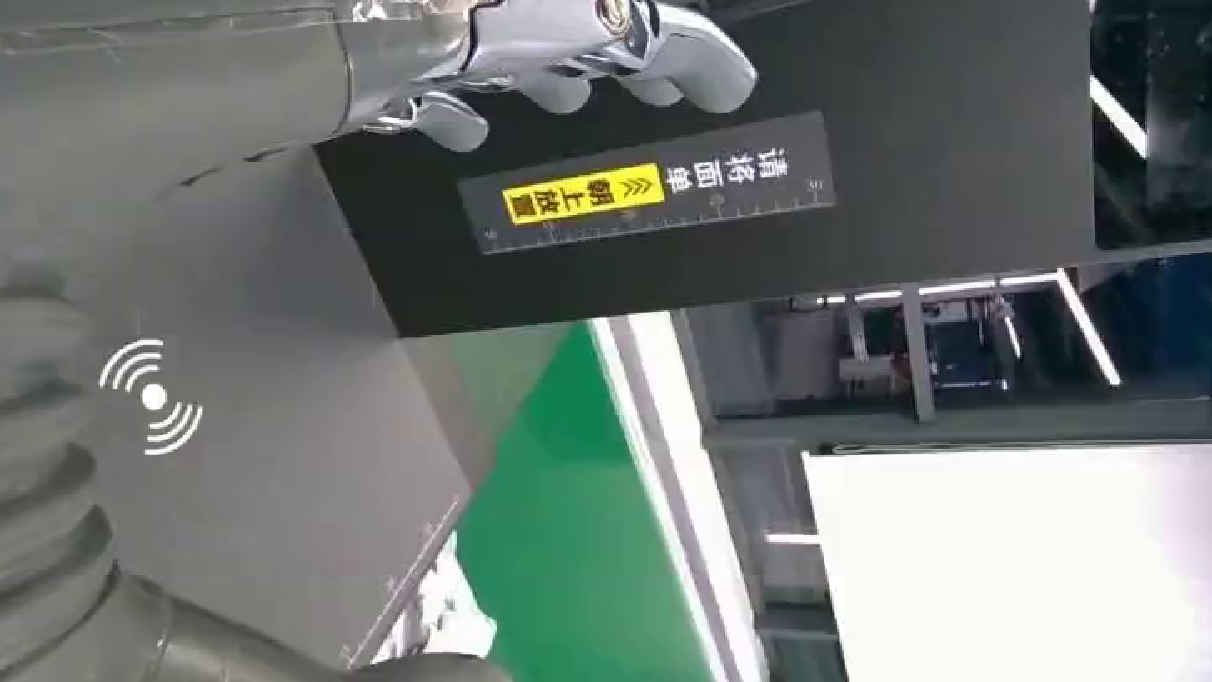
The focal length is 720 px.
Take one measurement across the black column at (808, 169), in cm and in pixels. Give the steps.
Actual size ≈ 40.0 cm
Endpoints: (380, 291), (1084, 91)
Apparent size = √((1084 - 380)² + (291 - 91)²) = 732 px
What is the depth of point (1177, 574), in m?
2.38
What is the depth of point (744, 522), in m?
3.39
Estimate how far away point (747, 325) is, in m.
3.19
